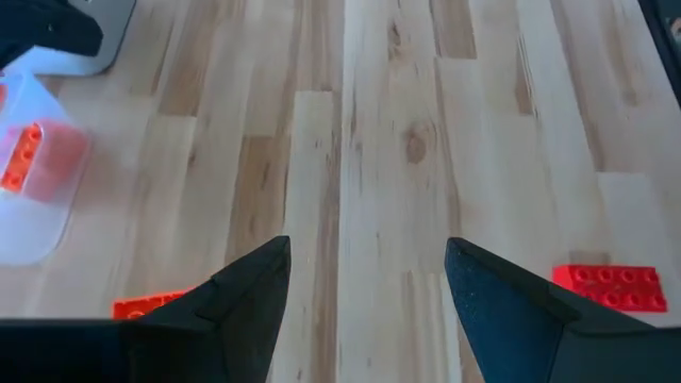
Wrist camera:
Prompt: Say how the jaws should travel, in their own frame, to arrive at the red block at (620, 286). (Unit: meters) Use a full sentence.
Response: I can touch the red block at (620, 286) with my fingertips by moving 0.185 metres right, 0.087 metres down and 0.107 metres forward.

